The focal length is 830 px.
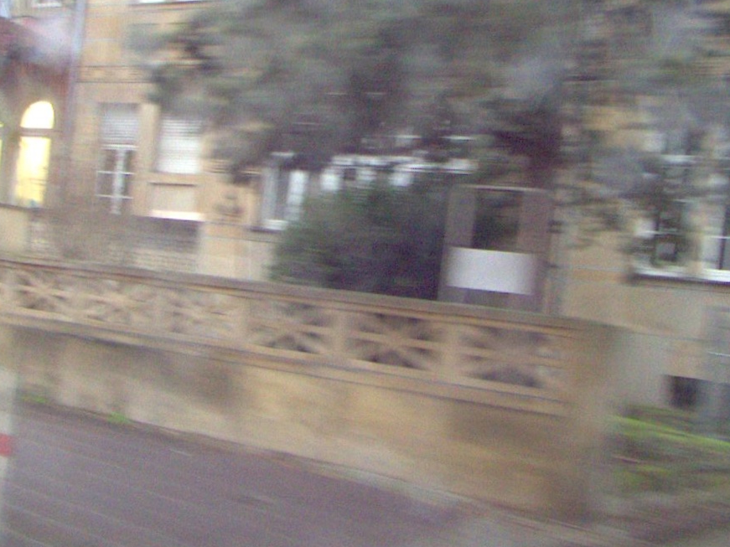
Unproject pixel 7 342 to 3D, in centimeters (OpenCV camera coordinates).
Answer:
(-363, 67, 807)

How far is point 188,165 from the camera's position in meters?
14.7

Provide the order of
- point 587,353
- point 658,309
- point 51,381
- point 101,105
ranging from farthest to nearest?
1. point 101,105
2. point 658,309
3. point 51,381
4. point 587,353

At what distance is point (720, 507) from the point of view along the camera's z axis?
23.8 ft

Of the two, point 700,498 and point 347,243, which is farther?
point 347,243

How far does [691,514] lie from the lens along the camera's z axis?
22.3ft

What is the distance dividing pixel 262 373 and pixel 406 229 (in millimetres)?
3357

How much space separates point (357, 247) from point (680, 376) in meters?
4.91

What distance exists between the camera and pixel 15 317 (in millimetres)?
8027

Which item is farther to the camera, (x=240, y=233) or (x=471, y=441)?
(x=240, y=233)

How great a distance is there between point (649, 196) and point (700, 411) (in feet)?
13.9

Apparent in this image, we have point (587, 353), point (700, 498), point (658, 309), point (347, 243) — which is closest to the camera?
point (587, 353)

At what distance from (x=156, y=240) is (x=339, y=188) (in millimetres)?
3521

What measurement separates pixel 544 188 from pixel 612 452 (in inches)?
86.1

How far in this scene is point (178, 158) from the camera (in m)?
14.8

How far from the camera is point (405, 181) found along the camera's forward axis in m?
11.1

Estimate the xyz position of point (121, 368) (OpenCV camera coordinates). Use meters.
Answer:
(-2.28, 0.85, 7.51)

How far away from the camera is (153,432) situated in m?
7.20

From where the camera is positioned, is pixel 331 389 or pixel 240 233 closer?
pixel 331 389

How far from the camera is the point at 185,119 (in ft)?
22.6

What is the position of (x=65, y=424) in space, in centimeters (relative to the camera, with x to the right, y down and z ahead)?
(-272, 131, 723)

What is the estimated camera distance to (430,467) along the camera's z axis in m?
6.39

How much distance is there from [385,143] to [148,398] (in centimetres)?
314
